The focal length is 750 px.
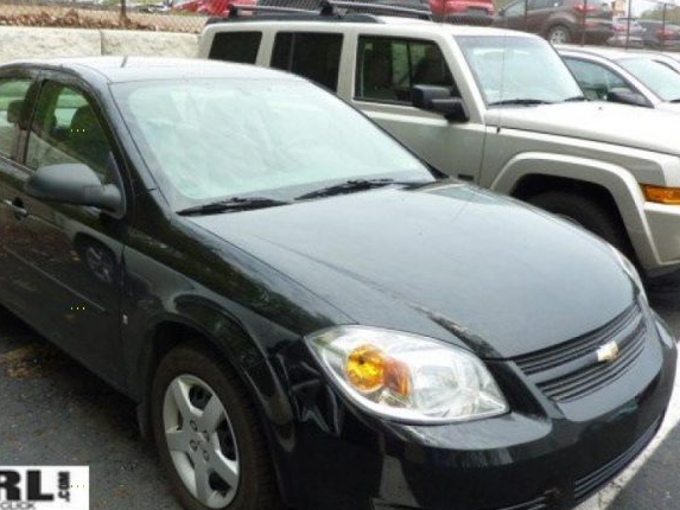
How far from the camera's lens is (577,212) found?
4.89 meters

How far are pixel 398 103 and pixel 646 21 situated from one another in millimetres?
20764

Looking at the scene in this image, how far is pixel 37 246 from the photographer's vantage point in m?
3.39

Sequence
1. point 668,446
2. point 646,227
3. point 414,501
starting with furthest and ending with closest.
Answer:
point 646,227 → point 668,446 → point 414,501

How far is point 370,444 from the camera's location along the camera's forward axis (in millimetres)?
2085

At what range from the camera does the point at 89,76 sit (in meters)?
3.36

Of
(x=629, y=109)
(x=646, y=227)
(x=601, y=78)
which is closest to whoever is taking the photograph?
(x=646, y=227)

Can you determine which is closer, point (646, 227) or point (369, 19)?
point (646, 227)

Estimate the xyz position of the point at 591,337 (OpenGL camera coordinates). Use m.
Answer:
(0.81, -0.27, -2.46)

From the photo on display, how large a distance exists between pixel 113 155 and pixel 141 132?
0.16 metres

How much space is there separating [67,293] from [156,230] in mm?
740

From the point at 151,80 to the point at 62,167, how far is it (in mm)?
724

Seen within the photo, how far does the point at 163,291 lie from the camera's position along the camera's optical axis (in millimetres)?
2627

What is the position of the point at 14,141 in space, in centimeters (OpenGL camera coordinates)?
(-166, 58, -372)

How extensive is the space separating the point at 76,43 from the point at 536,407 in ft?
22.3

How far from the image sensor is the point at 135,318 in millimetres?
2760

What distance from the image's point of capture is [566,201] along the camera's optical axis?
4955 mm

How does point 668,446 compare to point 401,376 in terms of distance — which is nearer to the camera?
point 401,376

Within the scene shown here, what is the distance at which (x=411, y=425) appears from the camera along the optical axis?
2.09m

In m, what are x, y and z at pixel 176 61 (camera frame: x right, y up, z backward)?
(-0.85, 1.01, -3.84)

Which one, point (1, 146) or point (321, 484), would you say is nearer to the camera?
point (321, 484)

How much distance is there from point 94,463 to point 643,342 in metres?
2.20

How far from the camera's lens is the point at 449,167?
17.9 ft
